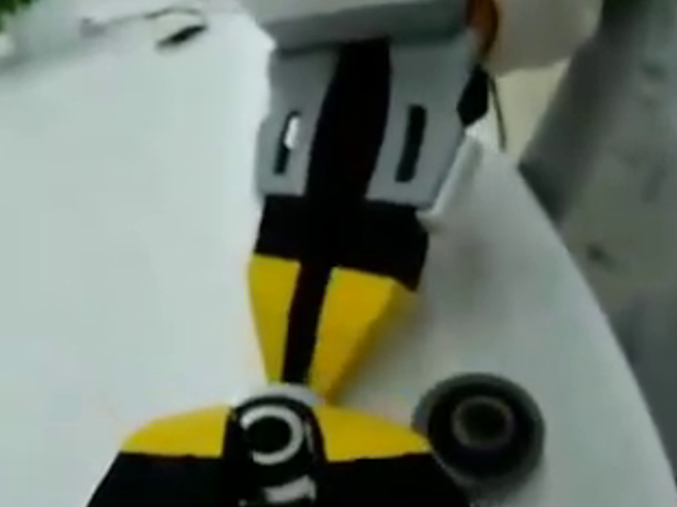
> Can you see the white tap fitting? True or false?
false
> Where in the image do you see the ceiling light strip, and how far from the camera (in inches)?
no ceiling light strip in view
